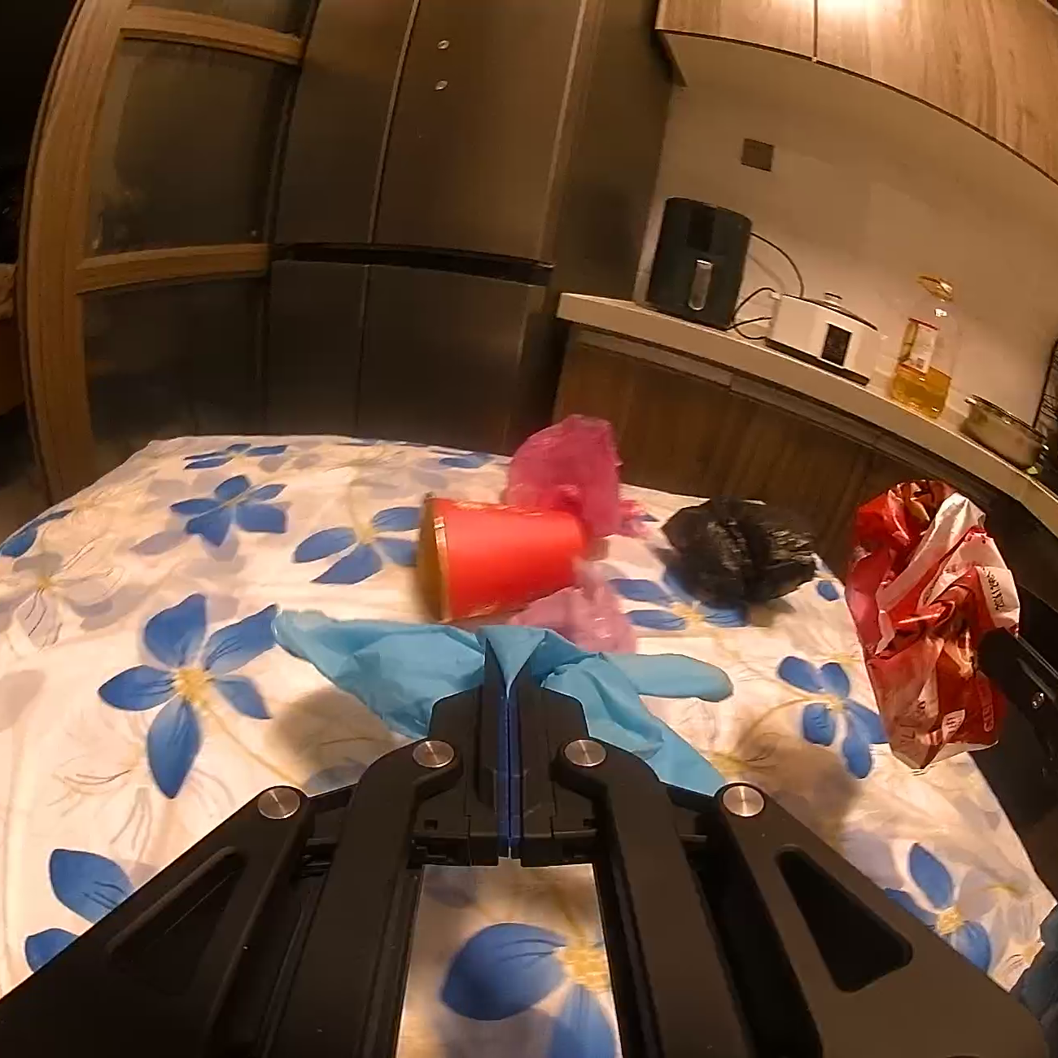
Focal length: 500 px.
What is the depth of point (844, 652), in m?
0.314
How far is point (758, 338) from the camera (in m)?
1.091
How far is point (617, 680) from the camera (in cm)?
12.1
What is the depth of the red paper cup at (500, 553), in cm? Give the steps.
True span: about 5.8 cm
Endpoints: (494, 612), (506, 506)
Span in pixels = sqrt((506 - 494)^2 + (612 - 506)^2) = 107 px
Depth = focal length * true span / span in pixels = 500 * 5.8 / 107 = 27.1 cm
